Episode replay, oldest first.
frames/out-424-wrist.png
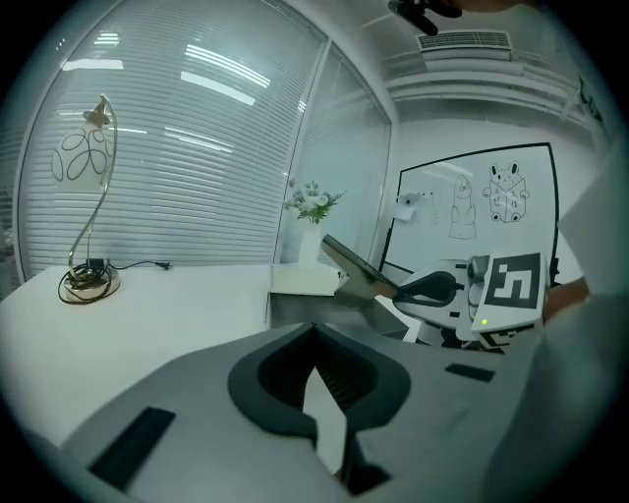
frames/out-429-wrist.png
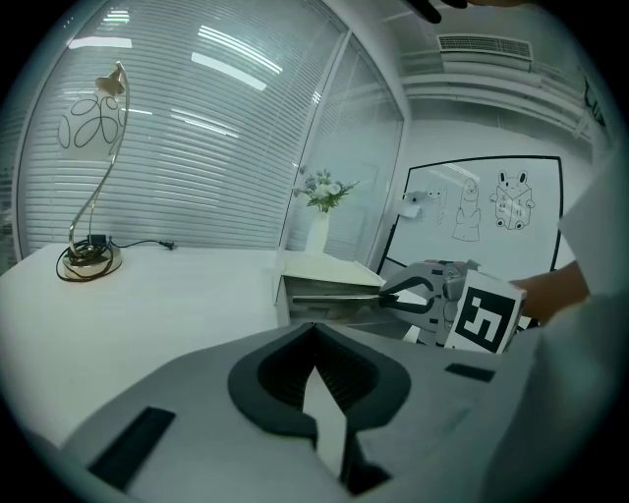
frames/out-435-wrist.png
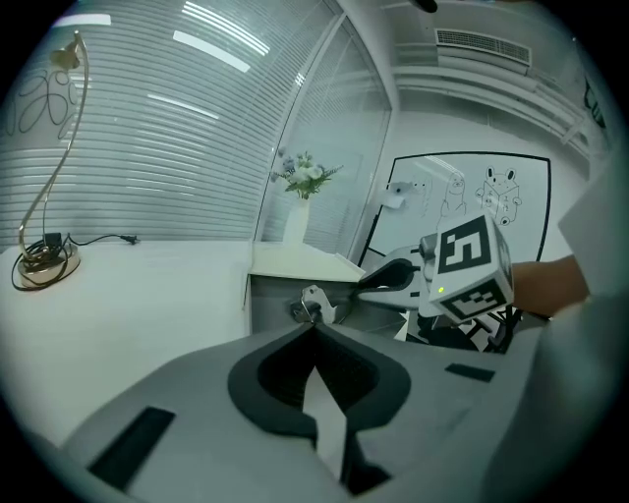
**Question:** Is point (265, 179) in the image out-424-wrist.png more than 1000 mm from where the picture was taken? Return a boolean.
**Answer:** false

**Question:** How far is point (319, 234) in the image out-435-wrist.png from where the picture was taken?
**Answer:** 977 mm

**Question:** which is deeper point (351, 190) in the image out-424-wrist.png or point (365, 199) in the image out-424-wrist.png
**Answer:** point (365, 199) in the image out-424-wrist.png

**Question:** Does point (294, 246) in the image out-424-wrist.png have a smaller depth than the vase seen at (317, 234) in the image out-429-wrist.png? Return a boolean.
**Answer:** false

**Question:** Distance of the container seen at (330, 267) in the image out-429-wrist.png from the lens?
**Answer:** 364 mm

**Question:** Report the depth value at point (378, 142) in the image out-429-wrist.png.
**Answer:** 983 mm

